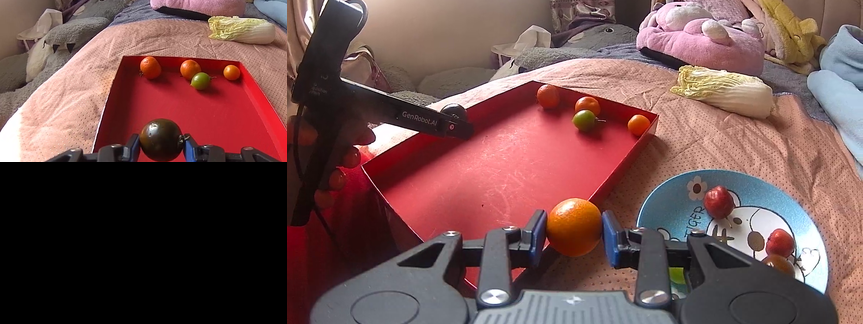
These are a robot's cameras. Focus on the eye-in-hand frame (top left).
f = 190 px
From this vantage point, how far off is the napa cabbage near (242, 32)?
46.7 centimeters
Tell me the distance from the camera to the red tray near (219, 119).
26.6 centimeters
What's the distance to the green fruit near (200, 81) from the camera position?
30.4 centimeters
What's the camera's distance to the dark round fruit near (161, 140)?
12.9 centimeters
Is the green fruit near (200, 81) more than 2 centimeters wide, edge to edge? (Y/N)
Y
